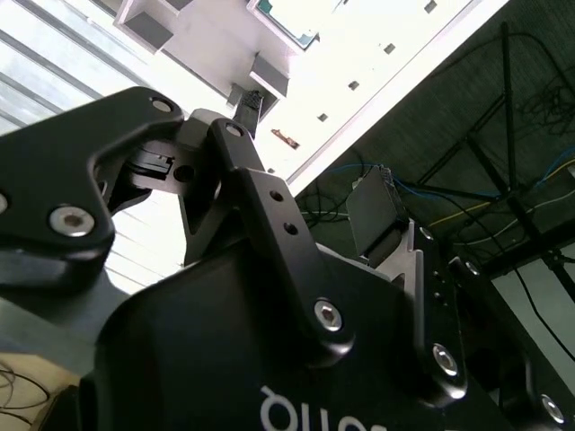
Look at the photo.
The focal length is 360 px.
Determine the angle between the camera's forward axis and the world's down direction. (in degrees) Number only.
41
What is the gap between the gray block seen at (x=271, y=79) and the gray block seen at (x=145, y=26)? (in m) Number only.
0.067
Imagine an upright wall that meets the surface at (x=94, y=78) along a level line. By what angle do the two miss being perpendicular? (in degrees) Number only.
0
